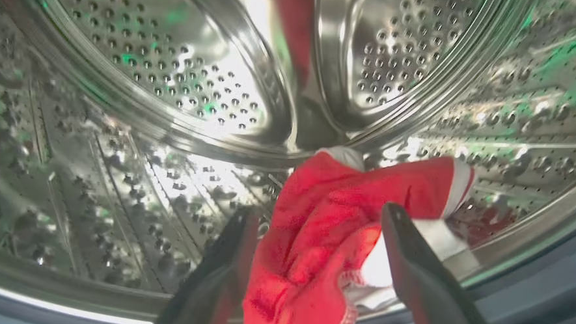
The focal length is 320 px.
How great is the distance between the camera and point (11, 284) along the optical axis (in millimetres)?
179

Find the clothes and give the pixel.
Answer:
(319, 272)

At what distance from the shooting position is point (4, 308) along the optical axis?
173mm

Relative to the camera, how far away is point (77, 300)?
0.188 m

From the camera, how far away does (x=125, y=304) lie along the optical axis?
19.0cm
